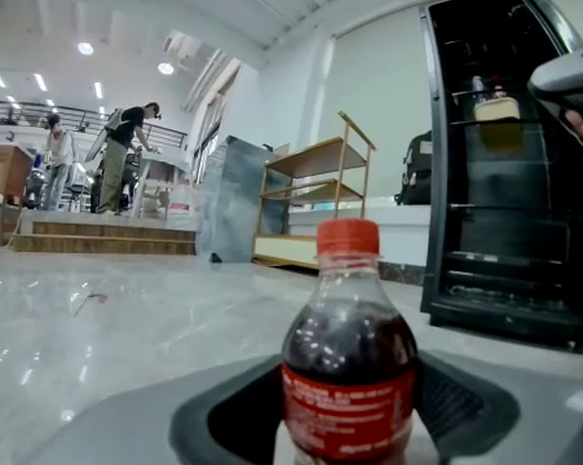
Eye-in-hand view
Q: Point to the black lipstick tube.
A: I don't see any black lipstick tube in this image.
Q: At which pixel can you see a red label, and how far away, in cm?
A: (348, 402), 4.2 cm
